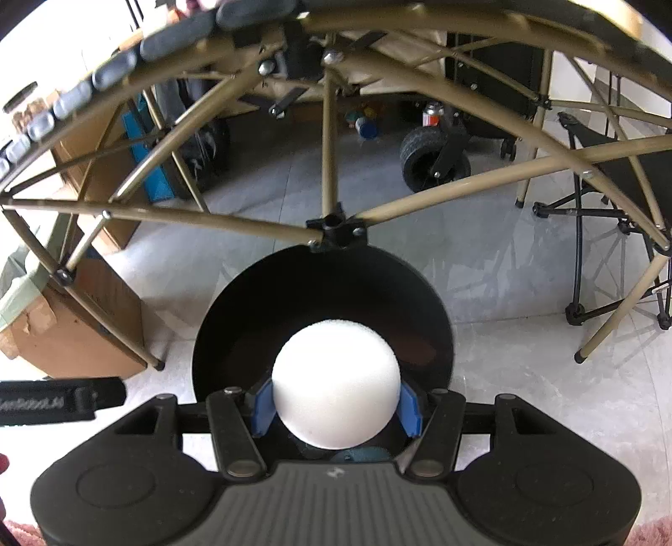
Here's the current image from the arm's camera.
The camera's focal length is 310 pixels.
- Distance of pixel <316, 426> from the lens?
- around 114 millimeters
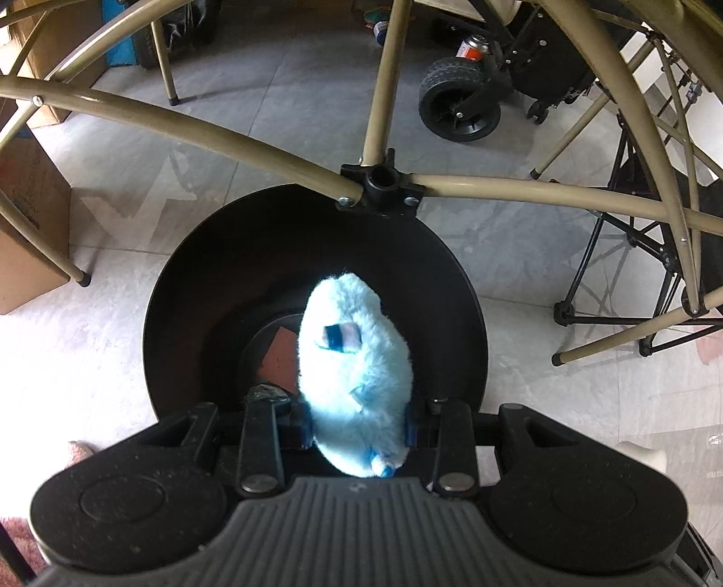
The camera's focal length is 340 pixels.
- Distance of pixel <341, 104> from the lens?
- around 629 millimeters
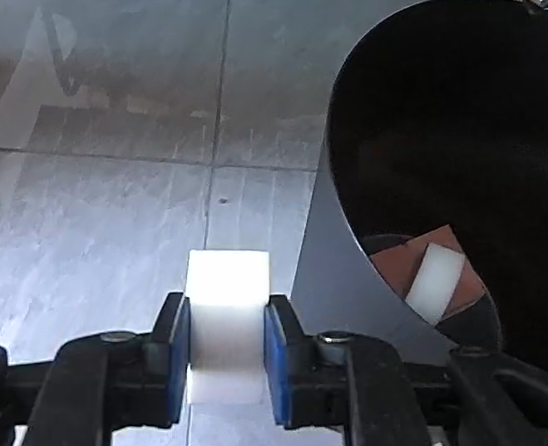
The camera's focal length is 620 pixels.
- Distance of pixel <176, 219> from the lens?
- around 559 millimeters
